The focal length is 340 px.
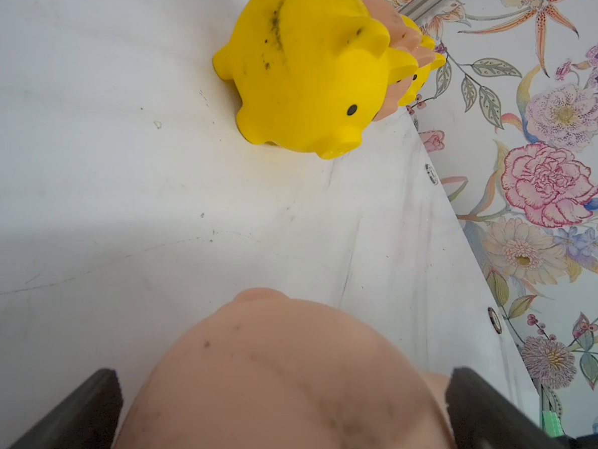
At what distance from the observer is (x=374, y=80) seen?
20.0 centimetres

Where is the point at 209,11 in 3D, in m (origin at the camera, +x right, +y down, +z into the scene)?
(-0.071, -0.159, 0.255)

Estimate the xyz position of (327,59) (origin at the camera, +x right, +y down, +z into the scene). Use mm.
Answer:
(15, -86, 181)

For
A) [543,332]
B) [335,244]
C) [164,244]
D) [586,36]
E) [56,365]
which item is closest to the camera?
[56,365]

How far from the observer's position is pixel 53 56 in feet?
0.470

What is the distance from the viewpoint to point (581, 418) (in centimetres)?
65.8

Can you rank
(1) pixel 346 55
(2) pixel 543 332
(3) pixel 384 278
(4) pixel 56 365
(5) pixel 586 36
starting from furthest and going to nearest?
(2) pixel 543 332
(5) pixel 586 36
(3) pixel 384 278
(1) pixel 346 55
(4) pixel 56 365

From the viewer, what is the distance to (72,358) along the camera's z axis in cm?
11.6

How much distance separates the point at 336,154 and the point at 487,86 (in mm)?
606

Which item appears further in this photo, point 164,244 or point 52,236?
point 164,244

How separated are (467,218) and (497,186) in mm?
82

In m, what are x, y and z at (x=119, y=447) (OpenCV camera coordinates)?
(-0.041, 0.048, 0.080)

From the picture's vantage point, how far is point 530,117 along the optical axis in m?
0.645

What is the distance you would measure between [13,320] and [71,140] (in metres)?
0.070

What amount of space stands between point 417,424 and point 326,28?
0.174m

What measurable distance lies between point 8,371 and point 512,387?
603 millimetres

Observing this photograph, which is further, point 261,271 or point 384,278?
point 384,278

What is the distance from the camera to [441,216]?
572 millimetres

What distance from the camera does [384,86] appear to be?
0.706ft

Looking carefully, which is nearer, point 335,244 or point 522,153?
point 335,244

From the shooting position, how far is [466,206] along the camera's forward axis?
0.718 metres

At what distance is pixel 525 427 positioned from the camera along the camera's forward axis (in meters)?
0.078
